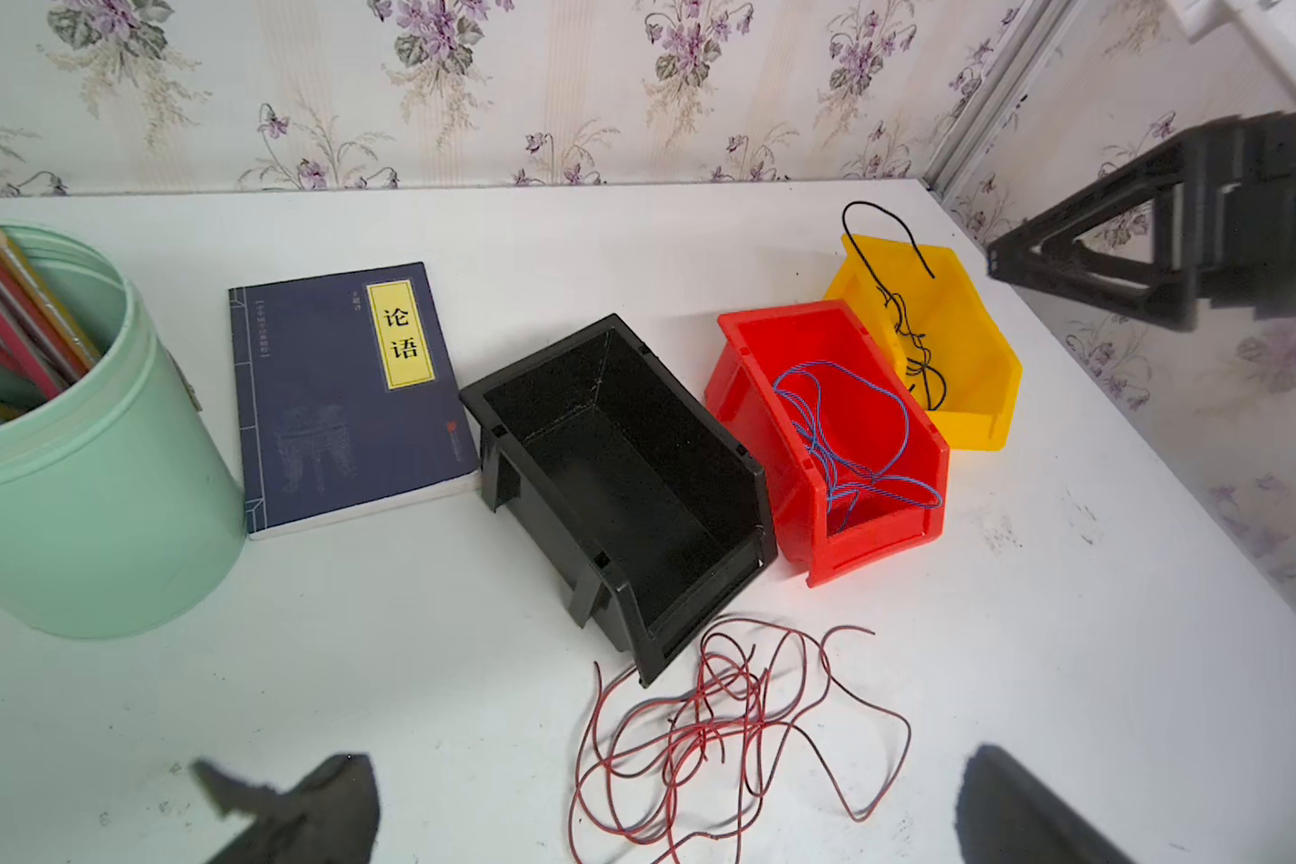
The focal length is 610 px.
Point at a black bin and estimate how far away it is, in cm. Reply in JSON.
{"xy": [628, 483], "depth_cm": 42.6}
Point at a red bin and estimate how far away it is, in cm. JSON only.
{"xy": [780, 340], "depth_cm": 47.2}
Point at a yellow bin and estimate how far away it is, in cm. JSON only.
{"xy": [979, 366], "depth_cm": 52.9}
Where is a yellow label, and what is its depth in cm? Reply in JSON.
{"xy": [393, 294], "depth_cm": 45.1}
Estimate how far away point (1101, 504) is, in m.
0.554
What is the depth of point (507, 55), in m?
0.528
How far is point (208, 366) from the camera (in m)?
0.395
